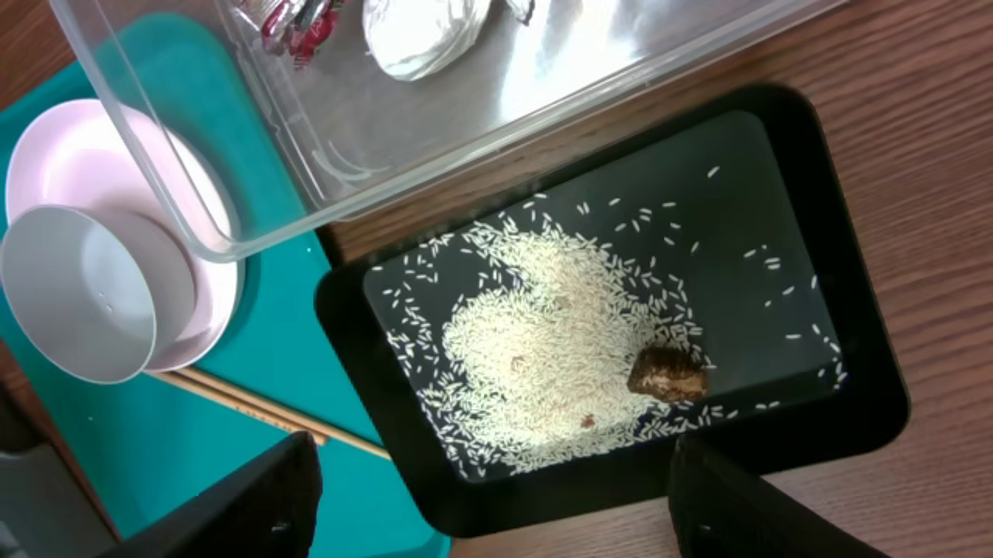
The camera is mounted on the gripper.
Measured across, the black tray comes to 27.4 cm.
